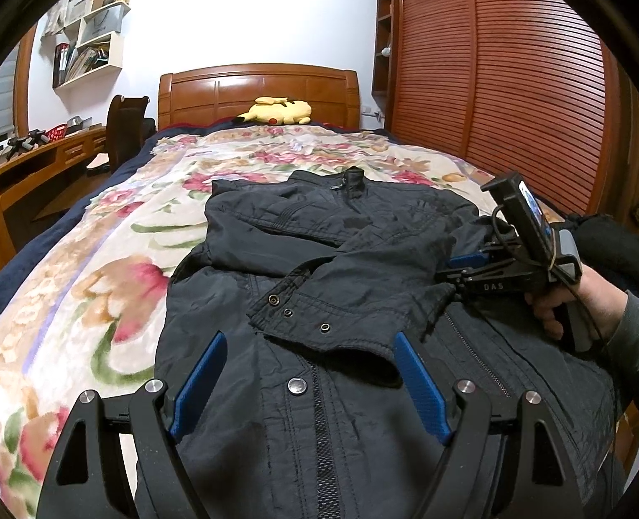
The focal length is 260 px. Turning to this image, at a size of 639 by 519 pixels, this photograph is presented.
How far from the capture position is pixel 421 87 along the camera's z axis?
1.090 metres

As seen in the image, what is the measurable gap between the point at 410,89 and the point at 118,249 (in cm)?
151.6

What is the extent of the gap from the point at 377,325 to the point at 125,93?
1.958 m

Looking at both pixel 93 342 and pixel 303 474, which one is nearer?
pixel 303 474

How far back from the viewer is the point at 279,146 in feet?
3.138

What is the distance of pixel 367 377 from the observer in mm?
160

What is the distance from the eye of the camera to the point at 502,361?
0.530 ft

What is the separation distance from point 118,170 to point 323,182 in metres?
0.796

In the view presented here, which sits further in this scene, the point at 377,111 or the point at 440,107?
the point at 377,111

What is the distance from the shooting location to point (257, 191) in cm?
39.9

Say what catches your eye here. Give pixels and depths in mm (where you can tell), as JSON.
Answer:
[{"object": "large black jacket", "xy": [337, 246]}, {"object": "wooden headboard", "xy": [258, 92], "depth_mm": 1337}, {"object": "yellow plush toy", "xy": [277, 111], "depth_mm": 1284}, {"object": "floral blanket", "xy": [86, 280], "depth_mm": 224}]

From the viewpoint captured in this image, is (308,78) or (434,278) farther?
(308,78)

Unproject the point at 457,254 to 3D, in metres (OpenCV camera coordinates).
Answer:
(0.173, -0.008, 0.294)

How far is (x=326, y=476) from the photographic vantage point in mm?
100

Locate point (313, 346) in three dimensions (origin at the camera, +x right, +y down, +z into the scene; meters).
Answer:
(-0.004, 0.060, 0.175)

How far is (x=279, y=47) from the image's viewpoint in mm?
1259

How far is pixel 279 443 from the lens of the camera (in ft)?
0.387

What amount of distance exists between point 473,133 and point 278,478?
1216 mm
